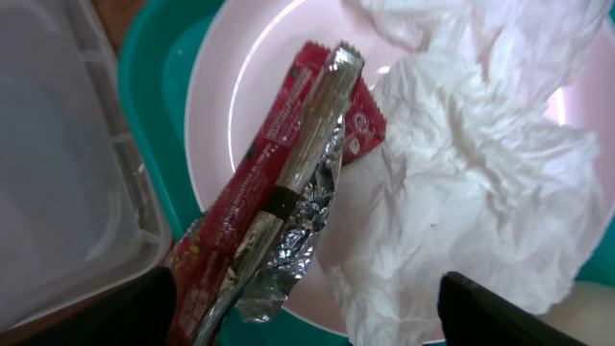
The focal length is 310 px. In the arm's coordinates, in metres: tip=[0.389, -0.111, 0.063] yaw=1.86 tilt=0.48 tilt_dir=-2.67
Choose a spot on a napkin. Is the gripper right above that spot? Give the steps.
Napkin: at (461, 183)
Where the gripper would land: (312, 260)
Offset right in the image ≈ 0.069 m
Offset up in the image ≈ 0.032 m
Image right, in the arm's axes = (cos(yaw), sin(yaw)) = (cos(1.86), sin(1.86)) = (-0.285, 0.958)
Image up, in the arm's axes = (-sin(yaw), cos(yaw)) = (-0.958, -0.285)
Move = offset right * image right + offset up * image up = 0.069 * (-0.285, 0.958) + 0.032 * (-0.958, -0.285) = (-0.050, 0.057) m
Goal = tip + move = (0.389, -0.111) + (-0.050, 0.057) = (0.339, -0.054) m
Length of the move = sqrt((-0.050)^2 + 0.057^2) = 0.076 m
Lined up (within 0.02 m)? 0.076 >= 0.02, so no
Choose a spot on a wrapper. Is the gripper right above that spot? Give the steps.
Wrapper: at (289, 193)
Where the gripper would land: (312, 260)
Offset right in the image ≈ -0.008 m
Offset up in the image ≈ 0.027 m
Image right, in the arm's axes = (cos(yaw), sin(yaw)) = (cos(1.86), sin(1.86)) = (-0.285, 0.958)
Image up, in the arm's axes = (-sin(yaw), cos(yaw)) = (-0.958, -0.285)
Move = offset right * image right + offset up * image up = -0.008 * (-0.285, 0.958) + 0.027 * (-0.958, -0.285) = (-0.024, -0.015) m
Goal = tip + move = (0.389, -0.111) + (-0.024, -0.015) = (0.365, -0.126) m
Length of the move = sqrt((-0.024)^2 + (-0.015)^2) = 0.028 m
Lined up (within 0.02 m)? 0.028 >= 0.02, so no
